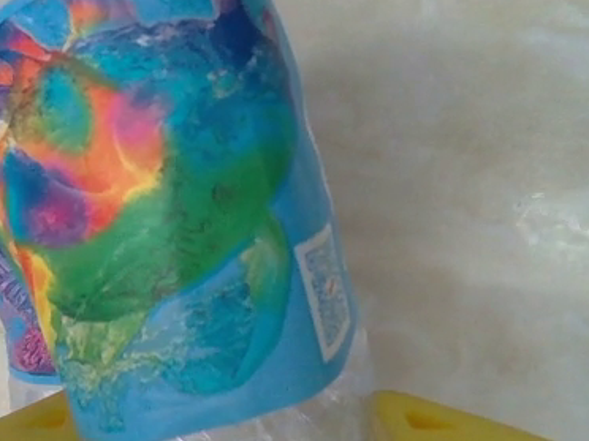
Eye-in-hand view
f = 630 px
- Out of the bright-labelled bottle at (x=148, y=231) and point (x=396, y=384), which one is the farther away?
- point (x=396, y=384)
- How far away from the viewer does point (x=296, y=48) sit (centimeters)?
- 15.0 cm
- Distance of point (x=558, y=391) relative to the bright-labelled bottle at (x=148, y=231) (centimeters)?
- 12.0 cm
